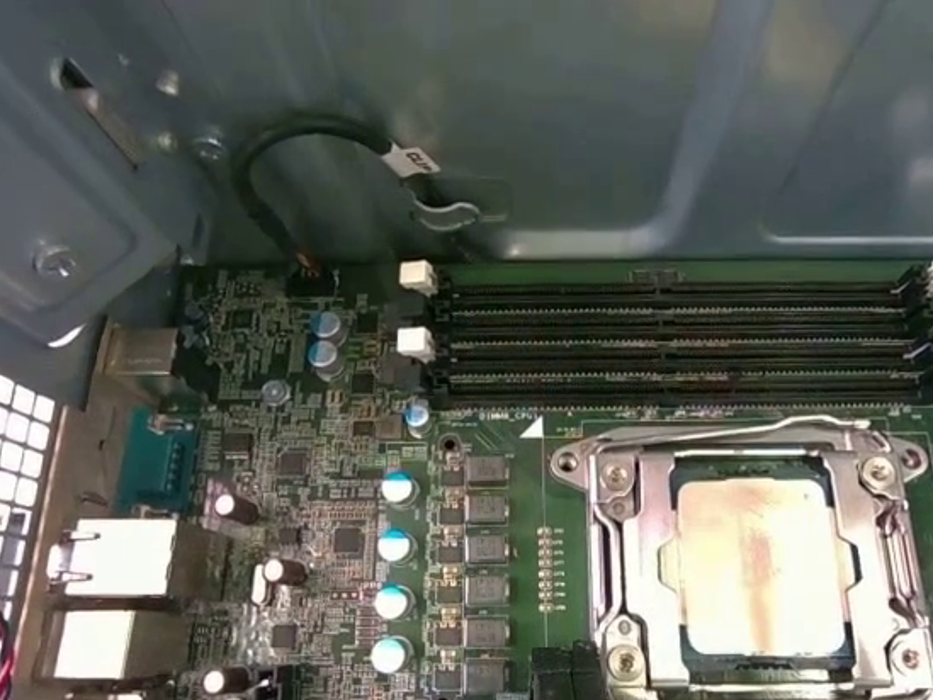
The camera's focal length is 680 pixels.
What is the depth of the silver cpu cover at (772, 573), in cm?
17.3
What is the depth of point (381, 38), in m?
0.131
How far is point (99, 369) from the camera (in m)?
0.162
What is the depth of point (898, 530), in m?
0.173
